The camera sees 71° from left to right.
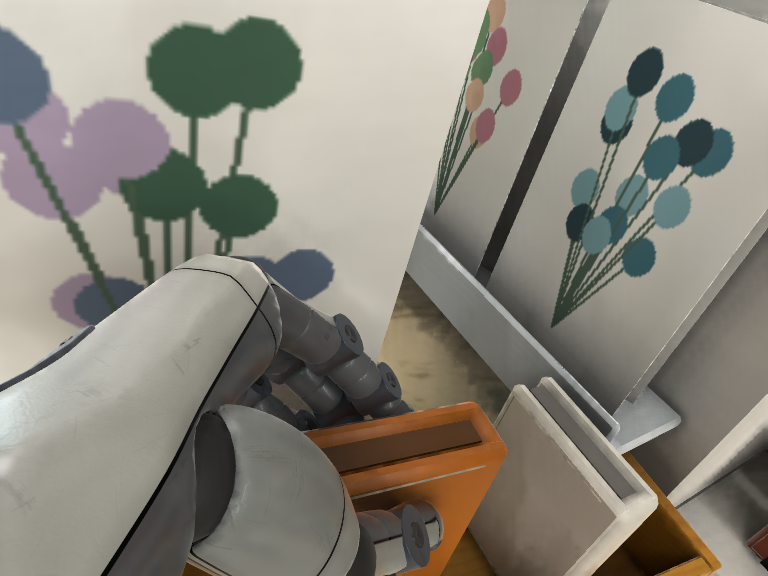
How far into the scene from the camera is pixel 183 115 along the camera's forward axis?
6.77 inches

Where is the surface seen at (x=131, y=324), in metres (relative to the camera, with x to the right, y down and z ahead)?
(-0.047, 0.007, 0.102)

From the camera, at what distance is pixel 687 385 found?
0.303 meters

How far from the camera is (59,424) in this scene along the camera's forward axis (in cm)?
7.4

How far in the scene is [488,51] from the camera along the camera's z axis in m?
0.306

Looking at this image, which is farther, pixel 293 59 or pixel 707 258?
pixel 707 258

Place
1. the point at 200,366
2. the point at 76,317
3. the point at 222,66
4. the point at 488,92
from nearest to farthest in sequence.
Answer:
1. the point at 200,366
2. the point at 222,66
3. the point at 76,317
4. the point at 488,92

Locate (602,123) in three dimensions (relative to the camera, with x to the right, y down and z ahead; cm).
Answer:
(10.2, -7.7, 25.3)

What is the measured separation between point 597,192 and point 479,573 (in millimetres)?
201

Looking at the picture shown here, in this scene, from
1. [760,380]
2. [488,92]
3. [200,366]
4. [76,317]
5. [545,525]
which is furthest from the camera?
[488,92]

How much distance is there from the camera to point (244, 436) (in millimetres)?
96

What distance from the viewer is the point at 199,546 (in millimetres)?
92

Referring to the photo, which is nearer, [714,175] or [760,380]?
[714,175]

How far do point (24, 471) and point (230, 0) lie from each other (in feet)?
0.451

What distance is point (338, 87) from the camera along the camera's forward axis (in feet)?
0.598

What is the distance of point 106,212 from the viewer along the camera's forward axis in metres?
0.184

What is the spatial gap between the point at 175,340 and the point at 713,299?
28.0 cm

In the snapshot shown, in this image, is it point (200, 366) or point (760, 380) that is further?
point (760, 380)

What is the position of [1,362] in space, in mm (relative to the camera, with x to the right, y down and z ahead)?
(-147, 29, 209)

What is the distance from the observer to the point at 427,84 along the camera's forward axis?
0.629 ft

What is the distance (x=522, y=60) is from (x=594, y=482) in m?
0.210

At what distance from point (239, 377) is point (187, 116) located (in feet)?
0.331

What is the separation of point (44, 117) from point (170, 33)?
45 mm
